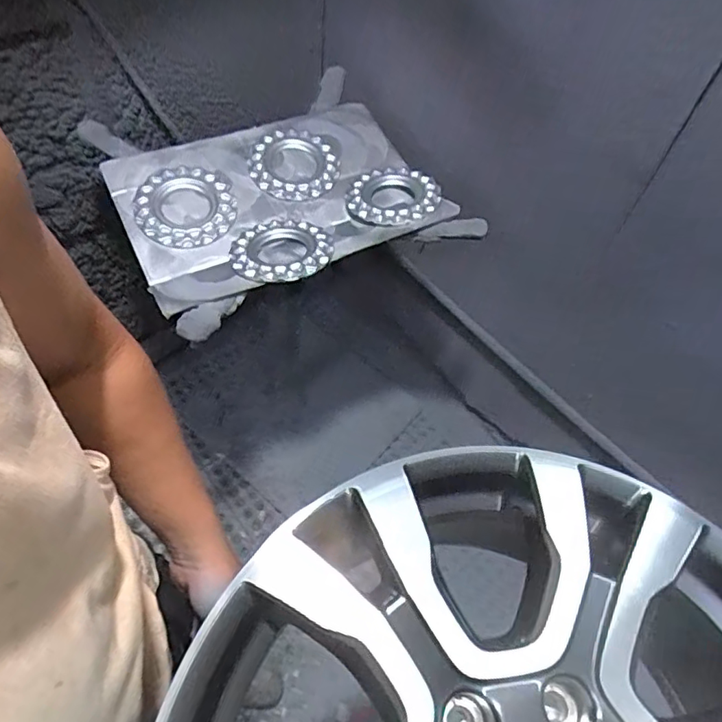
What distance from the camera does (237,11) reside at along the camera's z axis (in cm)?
110.3

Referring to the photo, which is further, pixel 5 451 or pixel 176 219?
pixel 176 219

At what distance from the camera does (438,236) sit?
2.993 ft

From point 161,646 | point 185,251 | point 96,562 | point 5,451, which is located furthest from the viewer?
point 185,251

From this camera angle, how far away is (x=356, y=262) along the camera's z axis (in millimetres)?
1505

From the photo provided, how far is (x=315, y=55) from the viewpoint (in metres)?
1.207

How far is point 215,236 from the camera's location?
2.945ft

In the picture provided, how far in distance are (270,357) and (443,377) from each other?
50.2cm

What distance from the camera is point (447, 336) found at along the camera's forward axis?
1451 mm

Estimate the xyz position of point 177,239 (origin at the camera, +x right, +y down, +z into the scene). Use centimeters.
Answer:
(-30.4, -20.1, 88.5)

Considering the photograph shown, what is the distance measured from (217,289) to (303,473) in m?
0.732

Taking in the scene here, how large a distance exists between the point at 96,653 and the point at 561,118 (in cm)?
77.1

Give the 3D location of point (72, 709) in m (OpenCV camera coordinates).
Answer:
(-0.151, 0.182, 0.279)

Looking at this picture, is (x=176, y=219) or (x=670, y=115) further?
(x=176, y=219)

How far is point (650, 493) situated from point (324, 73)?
1.104 m

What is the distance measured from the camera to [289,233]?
2.938 ft

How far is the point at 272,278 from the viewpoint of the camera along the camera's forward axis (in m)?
0.817

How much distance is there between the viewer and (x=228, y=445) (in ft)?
4.797

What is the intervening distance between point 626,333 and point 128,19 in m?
1.171

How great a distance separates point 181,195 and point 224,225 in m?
0.101

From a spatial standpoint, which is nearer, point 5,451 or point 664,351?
point 5,451

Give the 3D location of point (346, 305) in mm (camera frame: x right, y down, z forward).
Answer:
(-45, -170, 1624)

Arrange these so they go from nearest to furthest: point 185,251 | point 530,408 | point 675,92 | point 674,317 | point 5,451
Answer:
point 5,451, point 675,92, point 185,251, point 674,317, point 530,408
